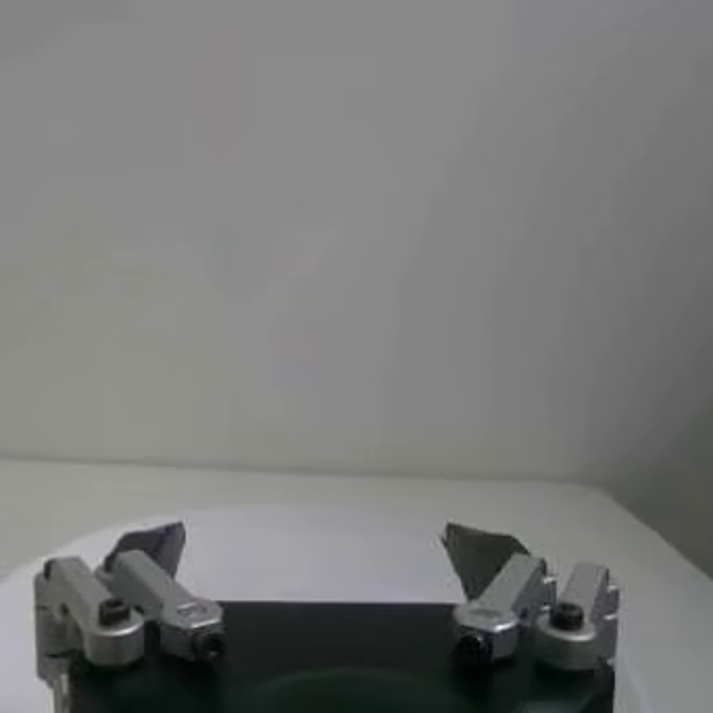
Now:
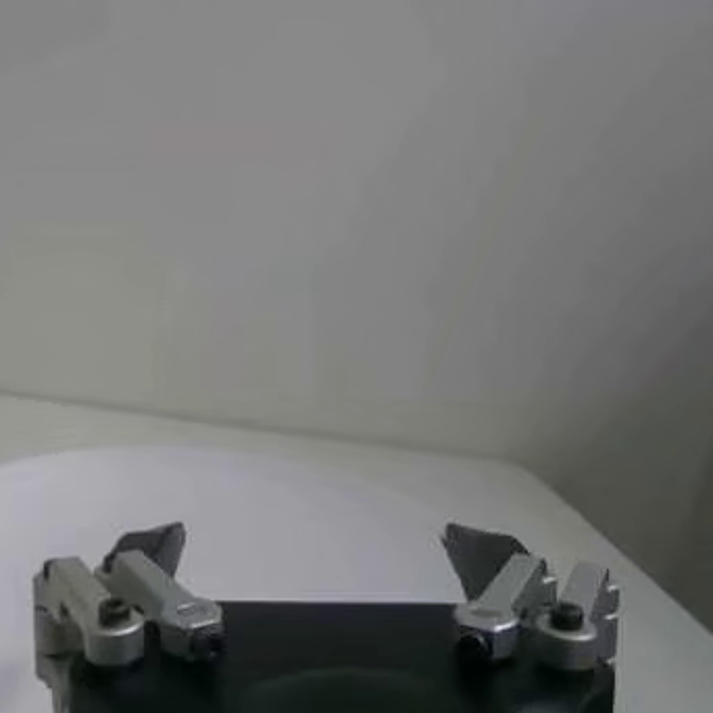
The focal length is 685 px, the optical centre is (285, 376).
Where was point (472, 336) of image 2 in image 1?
[527, 361]
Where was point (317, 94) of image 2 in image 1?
[344, 143]
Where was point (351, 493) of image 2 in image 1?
[413, 539]
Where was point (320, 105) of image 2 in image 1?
[347, 153]
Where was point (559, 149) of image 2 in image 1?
[596, 164]
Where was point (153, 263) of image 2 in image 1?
[202, 324]
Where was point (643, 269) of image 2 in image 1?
[700, 275]
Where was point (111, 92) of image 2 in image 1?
[147, 168]
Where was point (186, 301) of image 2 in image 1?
[237, 356]
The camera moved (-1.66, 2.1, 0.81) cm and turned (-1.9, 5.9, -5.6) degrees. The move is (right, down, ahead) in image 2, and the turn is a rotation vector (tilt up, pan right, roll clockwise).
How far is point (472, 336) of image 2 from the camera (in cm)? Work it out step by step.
Match in image 1: (527, 361)
Lens distortion: small
Corrected for the turn = (527, 361) rotated by (1.9, -5.9, 5.6) degrees = (452, 359)
Parallax in y = 359 − 336 = 23 px
Pixels from centre = 359 − 376 = -17 px
Depth = (focal length × move down − pixels from centre × move ahead) ÷ parallax = (685 × 2.1 − (-17) × 0.81) ÷ 23 = (1438.5 − (-13.77)) ÷ 23 = 1452.27 ÷ 23 = 63.1 cm
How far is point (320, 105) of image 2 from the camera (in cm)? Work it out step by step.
Match in image 1: (347, 153)
Lens distortion: small
Corrected for the turn = (347, 153) rotated by (1.9, -5.9, 5.6) degrees = (299, 133)
Parallax in y = 133 − 105 = 28 px
Pixels from centre = 133 − 376 = -243 px
Depth = (focal length × move down − pixels from centre × move ahead) ÷ parallax = (685 × 2.1 − (-243) × 0.81) ÷ 28 = (1438.5 − (-196.83)) ÷ 28 = 1635.33 ÷ 28 = 58.4 cm
